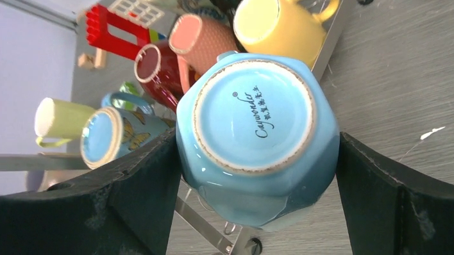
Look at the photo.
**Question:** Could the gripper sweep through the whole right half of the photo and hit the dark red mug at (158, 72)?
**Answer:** no

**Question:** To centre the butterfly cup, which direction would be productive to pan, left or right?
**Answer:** left

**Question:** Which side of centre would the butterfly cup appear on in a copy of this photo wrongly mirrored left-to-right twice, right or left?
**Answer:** left

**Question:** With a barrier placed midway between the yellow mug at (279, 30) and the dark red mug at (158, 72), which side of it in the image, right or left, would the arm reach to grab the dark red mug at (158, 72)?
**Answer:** left

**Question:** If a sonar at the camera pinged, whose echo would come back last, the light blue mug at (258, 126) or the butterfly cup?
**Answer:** the butterfly cup

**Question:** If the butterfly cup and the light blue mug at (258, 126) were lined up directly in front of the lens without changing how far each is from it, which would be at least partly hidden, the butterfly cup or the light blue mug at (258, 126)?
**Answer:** the butterfly cup

